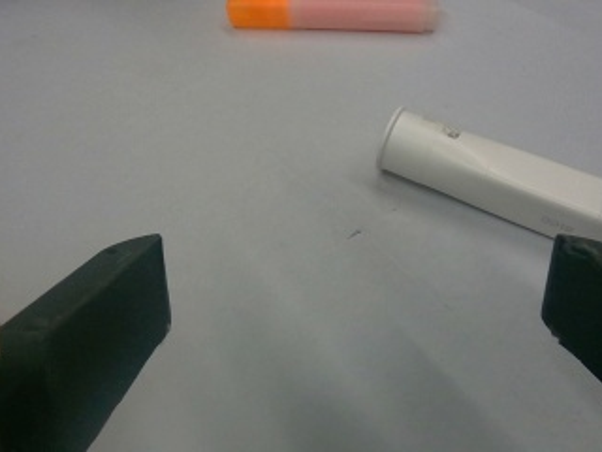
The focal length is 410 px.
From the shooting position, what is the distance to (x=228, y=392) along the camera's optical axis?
0.424 feet

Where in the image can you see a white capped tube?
[510, 185]

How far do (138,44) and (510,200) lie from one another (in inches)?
8.50

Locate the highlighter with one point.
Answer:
(335,16)

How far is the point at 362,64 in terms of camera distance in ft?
0.69

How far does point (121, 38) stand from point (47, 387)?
0.24 metres

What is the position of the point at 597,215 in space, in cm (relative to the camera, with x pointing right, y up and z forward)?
(9.6, 0.3, 12.7)

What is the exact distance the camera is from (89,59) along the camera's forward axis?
0.765 ft

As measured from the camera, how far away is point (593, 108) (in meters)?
0.18

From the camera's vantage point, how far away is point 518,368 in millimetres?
124

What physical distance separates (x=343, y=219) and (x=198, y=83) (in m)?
0.11

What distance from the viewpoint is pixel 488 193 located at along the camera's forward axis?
5.61 inches

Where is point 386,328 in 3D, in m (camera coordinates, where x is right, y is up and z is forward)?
(0.029, -0.034, 0.135)

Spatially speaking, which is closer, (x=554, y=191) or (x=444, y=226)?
(x=554, y=191)

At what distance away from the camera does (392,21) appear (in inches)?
8.42

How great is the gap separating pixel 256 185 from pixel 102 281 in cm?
10.6

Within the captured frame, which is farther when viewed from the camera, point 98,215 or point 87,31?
point 87,31

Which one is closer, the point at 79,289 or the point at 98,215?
the point at 79,289

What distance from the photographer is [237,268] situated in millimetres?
153
